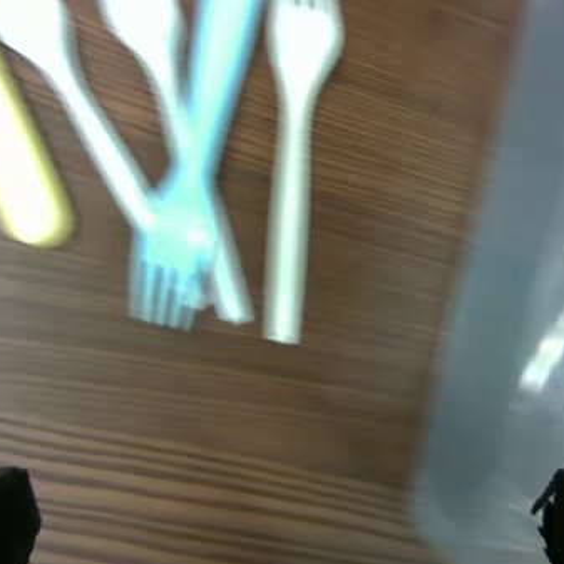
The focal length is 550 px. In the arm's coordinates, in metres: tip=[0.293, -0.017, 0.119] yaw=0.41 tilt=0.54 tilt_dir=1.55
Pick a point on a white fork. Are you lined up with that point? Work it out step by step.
White fork: at (303, 42)
Spot straight below the gripper: (213, 393)
Gap right in the picture ~ 0.036 m
Gap up in the picture ~ 0.148 m
Picture right, in the arm's axes = (cos(yaw), sin(yaw)) = (cos(0.41), sin(0.41)) = (0.917, 0.399)
Picture up, in the arm's axes = (-sin(yaw), cos(yaw)) = (-0.399, 0.917)
Move = gap right * picture right + gap up * picture up = 0.036 * (0.917, 0.399) + 0.148 * (-0.399, 0.917) = (-0.026, 0.150) m
New position = tip + move = (0.293, -0.017) + (-0.026, 0.150) = (0.267, 0.133) m
Length of the move = sqrt((-0.026)**2 + 0.150**2) = 0.152 m
Lined up (within 0.02 m)? 0.152 >= 0.02, so no
